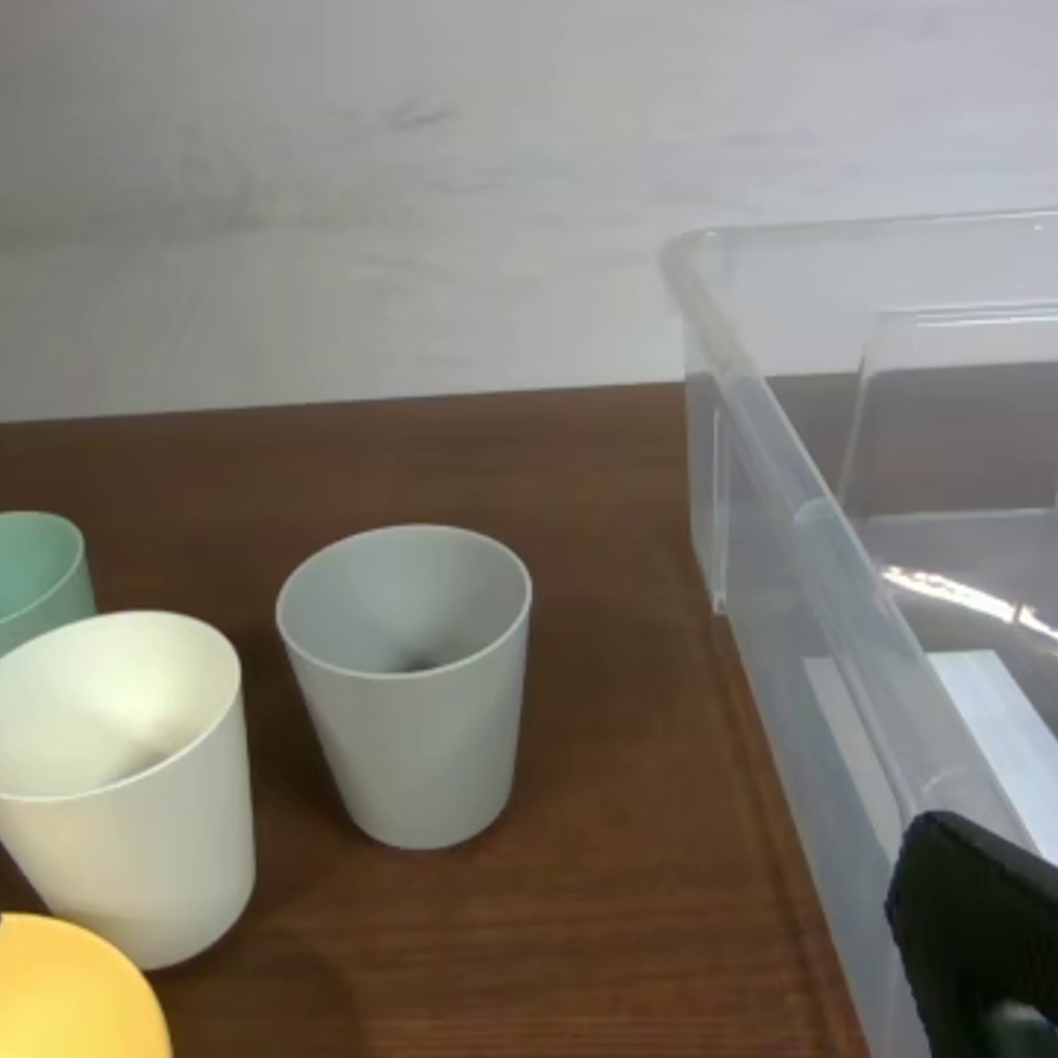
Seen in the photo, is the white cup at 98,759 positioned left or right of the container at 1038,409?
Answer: left
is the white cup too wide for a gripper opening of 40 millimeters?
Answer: yep
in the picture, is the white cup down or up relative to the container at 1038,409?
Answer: down
